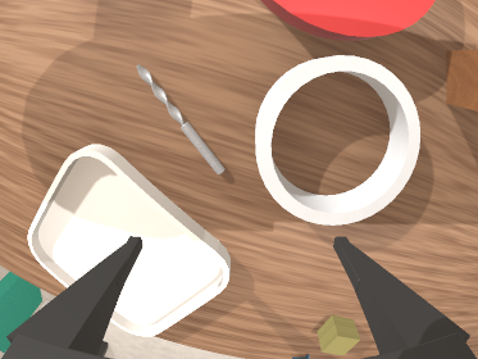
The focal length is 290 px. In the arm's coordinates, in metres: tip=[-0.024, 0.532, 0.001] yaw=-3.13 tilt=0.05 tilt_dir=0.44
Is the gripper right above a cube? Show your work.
Cube: at (337, 335)
Spot straight below the gripper: (241, 208)
Error right in the picture ~ 0.076 m
Error up in the picture ~ -0.103 m
Picture right, in the arm's axes = (cos(yaw), sin(yaw)) = (cos(-3.13), sin(-3.13)) = (-1.000, -0.012)
Picture up, in the arm's axes = (-sin(yaw), cos(yaw)) = (0.012, -1.000)
Move = error right * picture right + error up * picture up = 0.076 * (-1.000, -0.012) + (-0.103) * (0.012, -1.000) = (-0.077, 0.102) m
New position = tip + move = (-0.024, 0.532) + (-0.077, 0.102) = (-0.101, 0.634) m
Length of the move = sqrt((-0.077)**2 + 0.102**2) = 0.128 m
Lined up (within 0.02 m)? 0.128 >= 0.02, so no
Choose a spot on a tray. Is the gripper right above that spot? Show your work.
Tray: at (107, 222)
Spot straight below the gripper: (241, 208)
Error right in the picture ~ -0.094 m
Error up in the picture ~ -0.014 m
Picture right, in the arm's axes = (cos(yaw), sin(yaw)) = (cos(-3.13), sin(-3.13)) = (-1.000, -0.012)
Picture up, in the arm's axes = (-sin(yaw), cos(yaw)) = (0.012, -1.000)
Move = error right * picture right + error up * picture up = -0.094 * (-1.000, -0.012) + (-0.014) * (0.012, -1.000) = (0.094, 0.015) m
New position = tip + move = (-0.024, 0.532) + (0.094, 0.015) = (0.070, 0.547) m
Length of the move = sqrt(0.094**2 + 0.015**2) = 0.095 m
Lined up (within 0.02 m)? 0.095 >= 0.02, so no
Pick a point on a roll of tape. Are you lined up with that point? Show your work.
Roll of tape: at (379, 180)
Spot straight below the gripper: (241, 208)
Error right in the picture ~ 0.083 m
Error up in the picture ~ 0.024 m
Picture right, in the arm's axes = (cos(yaw), sin(yaw)) = (cos(-3.13), sin(-3.13)) = (-1.000, -0.012)
Picture up, in the arm's axes = (-sin(yaw), cos(yaw)) = (0.012, -1.000)
Move = error right * picture right + error up * picture up = 0.083 * (-1.000, -0.012) + 0.024 * (0.012, -1.000) = (-0.083, -0.025) m
New position = tip + move = (-0.024, 0.532) + (-0.083, -0.025) = (-0.107, 0.507) m
Length of the move = sqrt((-0.083)**2 + (-0.025)**2) = 0.087 m
Lined up (within 0.02 m)? 0.087 >= 0.02, so no
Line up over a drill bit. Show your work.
Drill bit: at (185, 125)
Spot straight below the gripper: (241, 208)
Error right in the picture ~ -0.031 m
Error up in the picture ~ 0.053 m
Picture right, in the arm's axes = (cos(yaw), sin(yaw)) = (cos(-3.13), sin(-3.13)) = (-1.000, -0.012)
Picture up, in the arm's axes = (-sin(yaw), cos(yaw)) = (0.012, -1.000)
Move = error right * picture right + error up * picture up = -0.031 * (-1.000, -0.012) + 0.053 * (0.012, -1.000) = (0.032, -0.053) m
New position = tip + move = (-0.024, 0.532) + (0.032, -0.053) = (0.008, 0.479) m
Length of the move = sqrt(0.032**2 + (-0.053)**2) = 0.062 m
Lined up already (within 0.02 m)? 0.062 >= 0.02, so no
